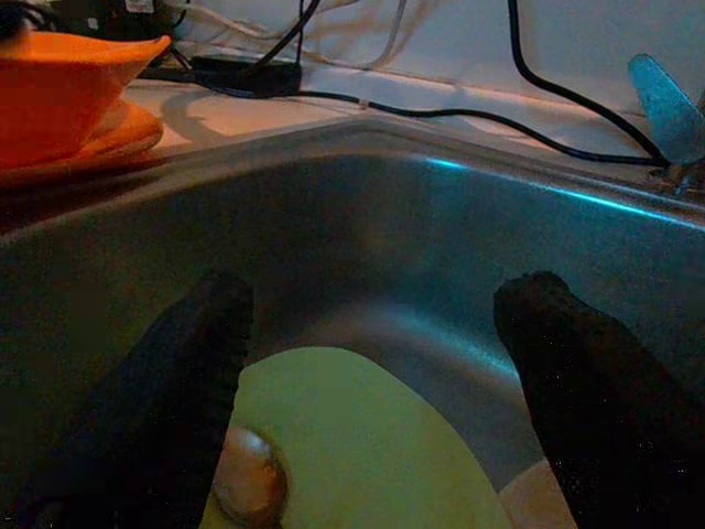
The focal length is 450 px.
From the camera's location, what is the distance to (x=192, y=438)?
69 mm

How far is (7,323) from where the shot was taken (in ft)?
0.632

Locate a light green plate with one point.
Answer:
(364,441)

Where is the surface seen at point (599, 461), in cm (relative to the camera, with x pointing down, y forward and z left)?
(3.1, 6.7, -3.8)

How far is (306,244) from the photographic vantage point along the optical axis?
349 mm

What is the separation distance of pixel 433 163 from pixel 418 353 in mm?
157

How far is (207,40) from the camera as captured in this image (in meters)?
0.620

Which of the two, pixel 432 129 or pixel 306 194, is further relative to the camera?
pixel 432 129

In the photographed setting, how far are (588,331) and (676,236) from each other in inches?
10.00

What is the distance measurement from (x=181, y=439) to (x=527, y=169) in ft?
1.046

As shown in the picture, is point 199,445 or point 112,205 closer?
point 199,445

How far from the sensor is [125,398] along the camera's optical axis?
0.062m

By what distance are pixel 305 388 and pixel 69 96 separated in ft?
0.766

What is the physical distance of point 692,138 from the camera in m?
0.258

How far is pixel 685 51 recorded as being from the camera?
0.308 metres

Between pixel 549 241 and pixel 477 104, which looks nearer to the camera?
pixel 549 241

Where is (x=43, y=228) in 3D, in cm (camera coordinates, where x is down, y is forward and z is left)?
(-1.3, 20.6, 14.3)

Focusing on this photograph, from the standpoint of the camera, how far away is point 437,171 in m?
0.347
